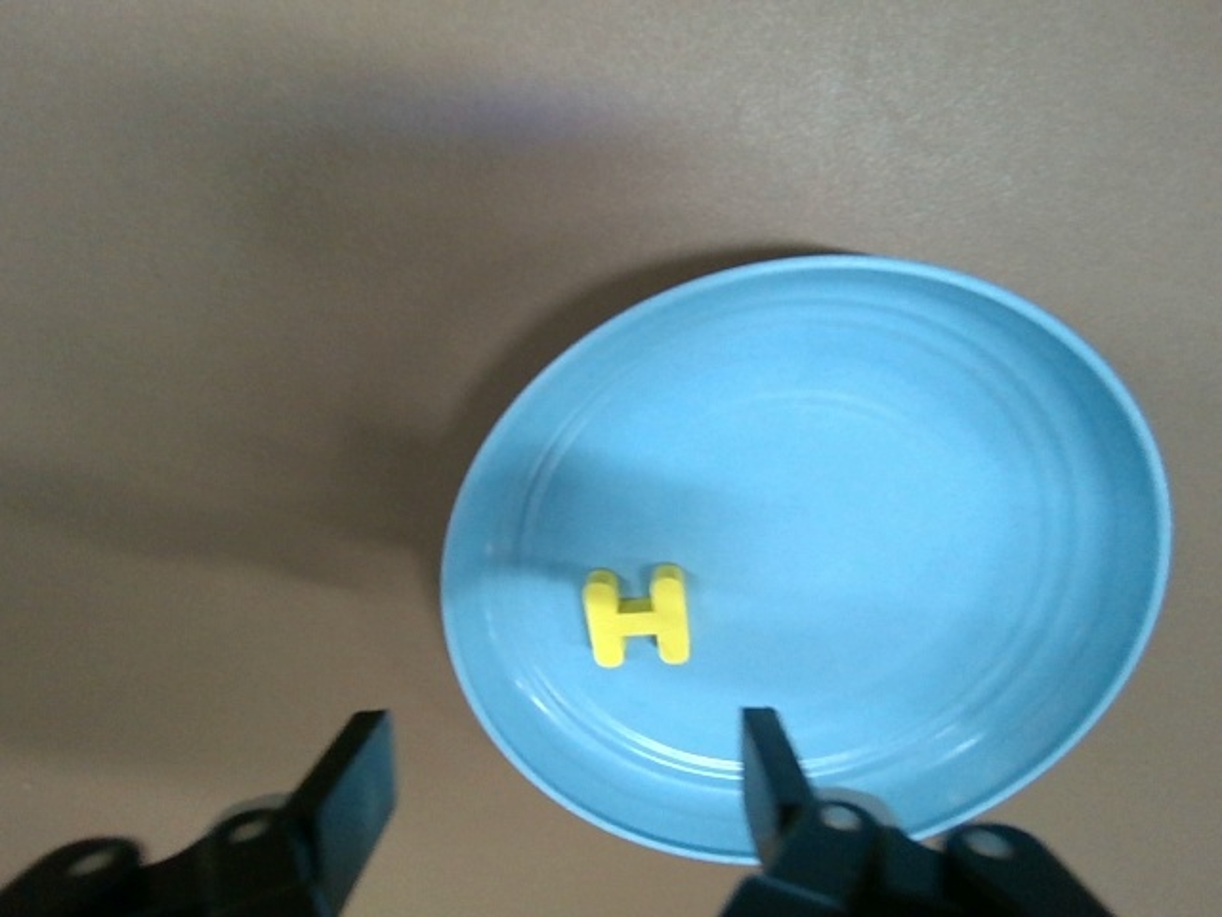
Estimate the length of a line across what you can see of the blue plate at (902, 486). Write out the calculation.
Physical size ≈ 19.3 cm
Edge pixels: (444, 605), (1168, 504)
Apparent size = √((1168 - 444)² + (605 - 504)²) = 731 px
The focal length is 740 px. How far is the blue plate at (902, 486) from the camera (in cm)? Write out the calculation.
Distance from the camera = focal length × physical size / apparent size = 740 × 19.3 / 731 = 19.5 cm
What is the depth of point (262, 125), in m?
0.18
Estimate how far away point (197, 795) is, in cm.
26.9
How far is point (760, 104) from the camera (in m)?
0.17
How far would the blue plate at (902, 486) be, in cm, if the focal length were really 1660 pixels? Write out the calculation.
Distance from the camera = focal length × physical size / apparent size = 1660 × 19.3 / 731 = 43.8 cm
